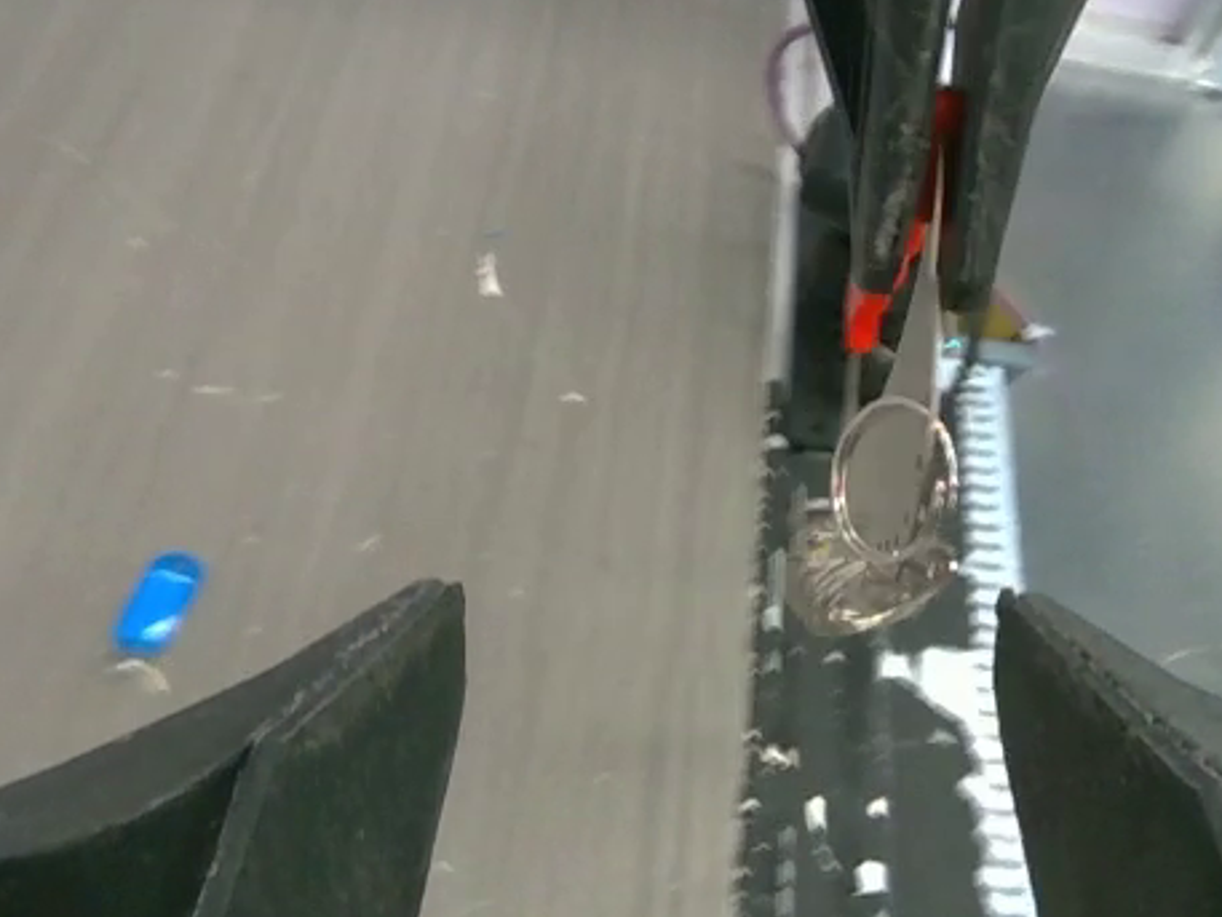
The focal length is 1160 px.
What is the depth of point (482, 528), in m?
0.533
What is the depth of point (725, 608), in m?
0.531
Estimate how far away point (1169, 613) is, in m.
0.563
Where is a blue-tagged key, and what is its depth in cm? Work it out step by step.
Pixel: (148, 621)
Edge pixels: (133, 656), (184, 553)
Size in pixels = √((184 - 133)² + (656 - 553)²) = 115 px
Physical size ≈ 4.8 cm
Distance from the camera = focal length · physical size / size in pixels = 1160 · 4.8 / 115 = 48.4 cm
